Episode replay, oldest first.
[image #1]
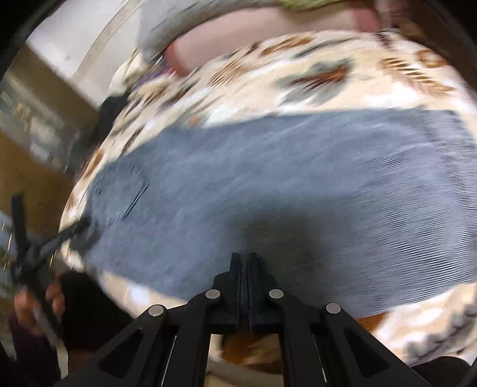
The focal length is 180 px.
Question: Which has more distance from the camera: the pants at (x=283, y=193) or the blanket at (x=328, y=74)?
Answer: The blanket.

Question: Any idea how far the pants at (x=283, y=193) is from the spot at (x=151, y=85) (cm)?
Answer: 78cm.

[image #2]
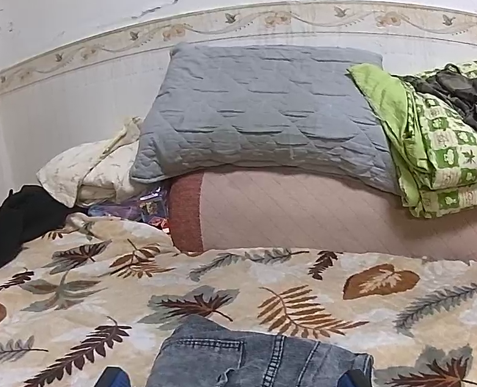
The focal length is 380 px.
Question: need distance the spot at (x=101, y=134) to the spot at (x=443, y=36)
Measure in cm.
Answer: 108cm.

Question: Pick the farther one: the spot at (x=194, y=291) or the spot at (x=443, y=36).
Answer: The spot at (x=443, y=36).

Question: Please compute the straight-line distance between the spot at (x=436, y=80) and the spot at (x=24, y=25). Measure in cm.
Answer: 136cm.

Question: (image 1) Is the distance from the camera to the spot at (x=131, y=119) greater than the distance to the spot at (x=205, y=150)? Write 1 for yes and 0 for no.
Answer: 1

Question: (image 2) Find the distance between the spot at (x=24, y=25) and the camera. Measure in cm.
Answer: 115cm.

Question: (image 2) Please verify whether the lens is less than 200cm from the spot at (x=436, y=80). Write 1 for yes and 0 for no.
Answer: 1

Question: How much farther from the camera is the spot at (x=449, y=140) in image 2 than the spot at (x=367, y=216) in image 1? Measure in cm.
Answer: 50cm.

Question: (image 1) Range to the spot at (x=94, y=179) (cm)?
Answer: 29cm.

